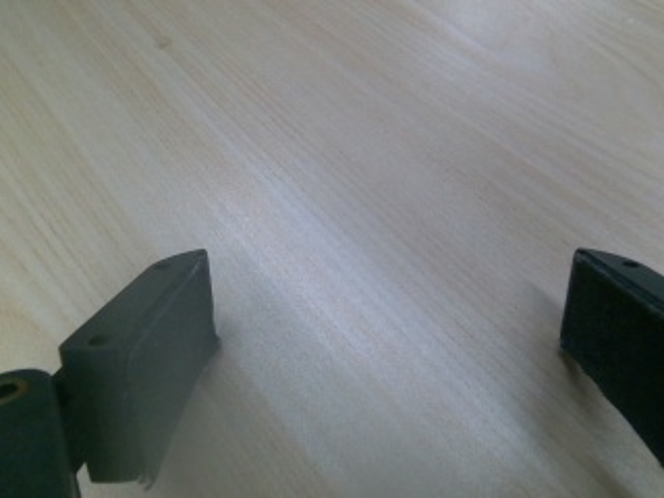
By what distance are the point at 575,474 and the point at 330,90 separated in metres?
0.119

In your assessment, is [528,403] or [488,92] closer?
[528,403]

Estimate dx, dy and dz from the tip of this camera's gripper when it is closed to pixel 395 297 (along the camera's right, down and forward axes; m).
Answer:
(0.002, 0.005, -0.006)

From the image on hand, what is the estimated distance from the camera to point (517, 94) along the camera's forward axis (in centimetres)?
13.7

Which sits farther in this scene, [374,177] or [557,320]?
[374,177]

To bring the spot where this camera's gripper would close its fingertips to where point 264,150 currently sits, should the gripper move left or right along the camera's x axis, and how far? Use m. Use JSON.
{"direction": "left", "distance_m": 0.032}

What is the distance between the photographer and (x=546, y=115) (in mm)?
132

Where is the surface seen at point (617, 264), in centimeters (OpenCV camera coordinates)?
(4.9, 0.3, 7.6)

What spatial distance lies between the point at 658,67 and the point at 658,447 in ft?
0.426

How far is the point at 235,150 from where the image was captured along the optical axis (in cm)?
13.1

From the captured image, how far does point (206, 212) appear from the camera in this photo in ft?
0.395

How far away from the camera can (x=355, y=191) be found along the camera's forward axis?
0.122 m

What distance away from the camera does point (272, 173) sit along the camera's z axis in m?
0.126

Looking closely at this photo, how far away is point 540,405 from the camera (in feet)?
0.305

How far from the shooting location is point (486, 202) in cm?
11.8

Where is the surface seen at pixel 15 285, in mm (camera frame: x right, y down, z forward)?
(-77, 9, 113)

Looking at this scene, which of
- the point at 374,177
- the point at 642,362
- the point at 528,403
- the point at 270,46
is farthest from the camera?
the point at 270,46

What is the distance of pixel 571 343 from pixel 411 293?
0.036m

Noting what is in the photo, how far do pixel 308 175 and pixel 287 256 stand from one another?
0.026m

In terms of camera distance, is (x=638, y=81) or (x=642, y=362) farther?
(x=638, y=81)

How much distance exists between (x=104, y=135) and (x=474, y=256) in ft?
0.365

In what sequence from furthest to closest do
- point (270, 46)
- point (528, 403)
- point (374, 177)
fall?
point (270, 46), point (374, 177), point (528, 403)

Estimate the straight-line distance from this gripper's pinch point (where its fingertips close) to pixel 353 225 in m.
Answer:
0.015

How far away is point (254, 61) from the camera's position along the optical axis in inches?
5.87

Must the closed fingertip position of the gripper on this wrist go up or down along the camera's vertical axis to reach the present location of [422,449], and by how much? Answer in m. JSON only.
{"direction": "down", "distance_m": 0.034}

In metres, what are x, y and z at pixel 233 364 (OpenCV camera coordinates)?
(-0.022, 0.025, 0.101)

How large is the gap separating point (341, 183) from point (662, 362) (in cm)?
8.3
